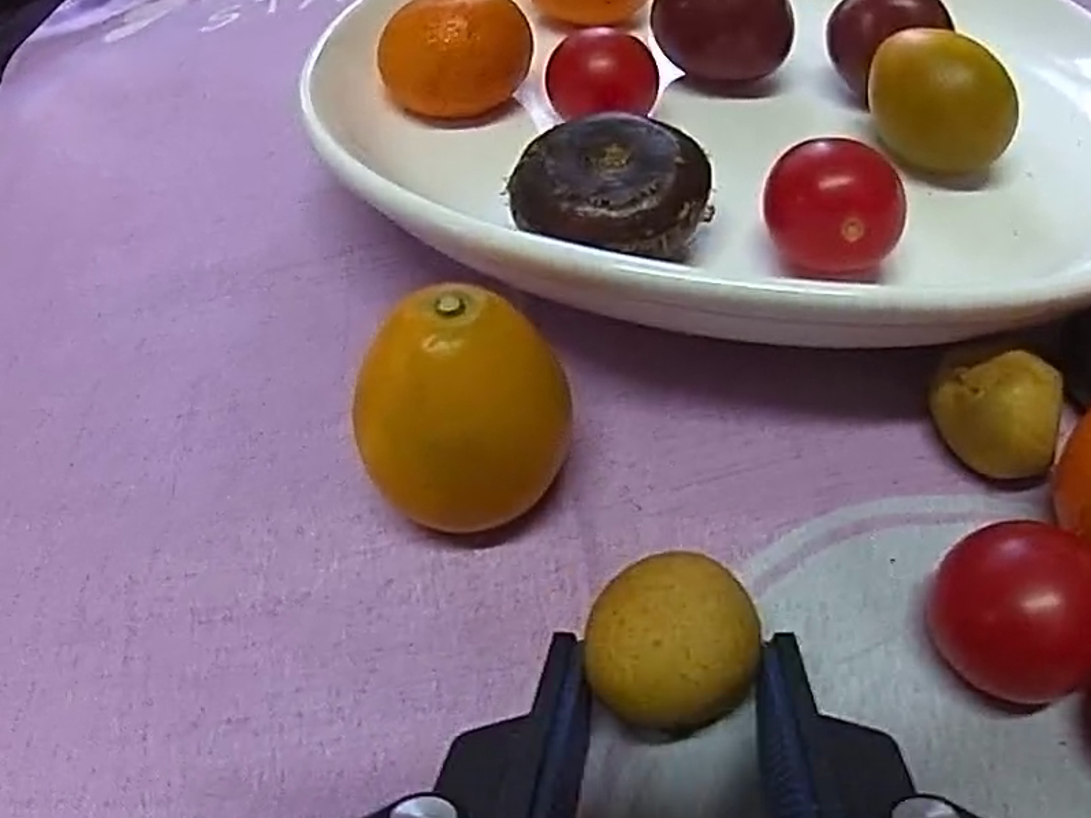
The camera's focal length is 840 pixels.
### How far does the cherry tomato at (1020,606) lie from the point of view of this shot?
5 inches.

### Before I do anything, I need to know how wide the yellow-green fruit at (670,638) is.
1 inch.

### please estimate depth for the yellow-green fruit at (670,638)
4 inches.

